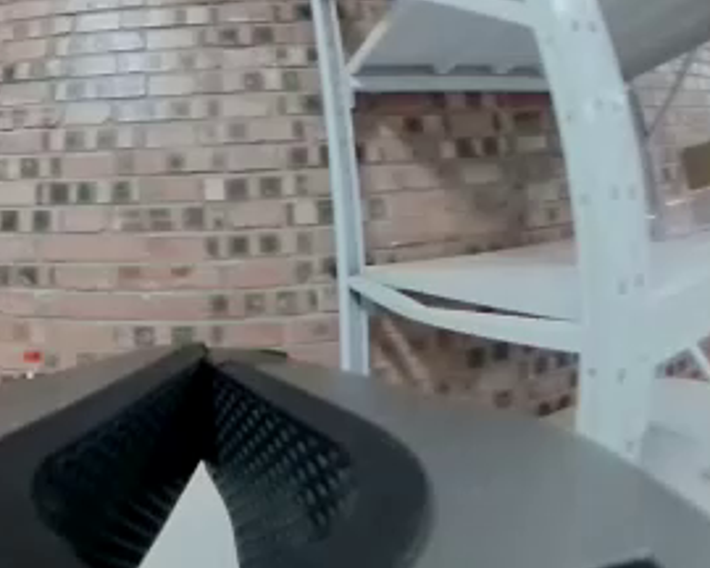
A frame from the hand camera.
<question>What's the range from the camera to pixel (40, 272)? Reply in plain English.</question>
<answer>The depth is 67.2cm.</answer>
<question>Who is nearer to the camera, pixel (558, 95) or pixel (261, 46)? Reply in plain English.</question>
<answer>Pixel (558, 95), by the look of it.</answer>
<question>Please estimate how far pixel (519, 124) lies from pixel (261, 46). Reply in plain English.</question>
<answer>Approximately 69.3cm.</answer>
<question>Please tell me the depth of pixel (519, 124) as seen from the camera. Reply in plain English.</question>
<answer>I'd estimate 101.6cm.</answer>
<question>How far back is pixel (495, 119) relative to pixel (90, 319), as seen by the camera? Reply in plain English.</question>
<answer>Close to 27.1cm.</answer>
<question>Report the depth value at pixel (330, 211). Reply in plain English.</question>
<answer>It's roughly 86.1cm from the lens.</answer>
